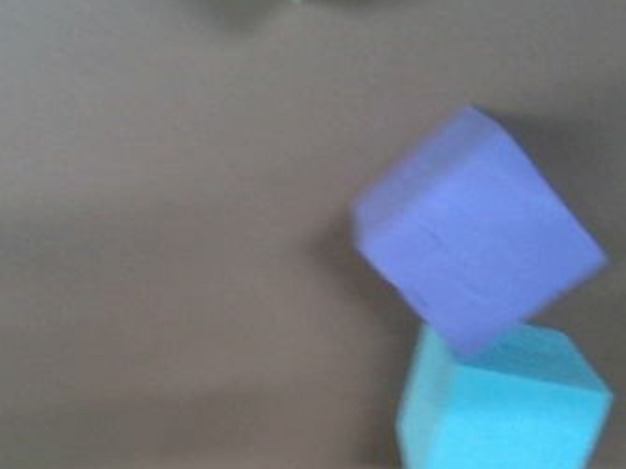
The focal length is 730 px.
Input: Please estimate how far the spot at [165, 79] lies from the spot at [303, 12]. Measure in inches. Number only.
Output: 2.3
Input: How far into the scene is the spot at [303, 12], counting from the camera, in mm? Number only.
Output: 283
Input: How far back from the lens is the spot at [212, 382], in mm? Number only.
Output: 326
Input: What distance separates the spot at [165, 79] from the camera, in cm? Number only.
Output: 28.9
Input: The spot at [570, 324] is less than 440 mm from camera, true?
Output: Yes
